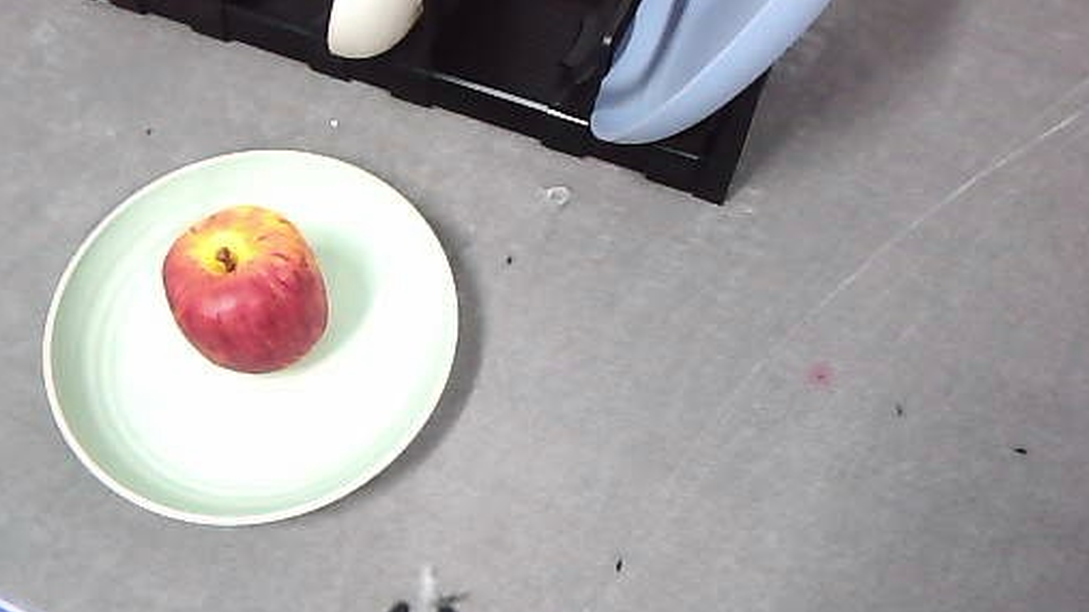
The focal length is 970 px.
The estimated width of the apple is 6.7 centimetres.
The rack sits 53.4 centimetres from the camera.
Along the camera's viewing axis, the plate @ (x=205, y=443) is 46.3 centimetres out.
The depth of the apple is 41.8 centimetres.
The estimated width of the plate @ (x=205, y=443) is 19.8 centimetres.
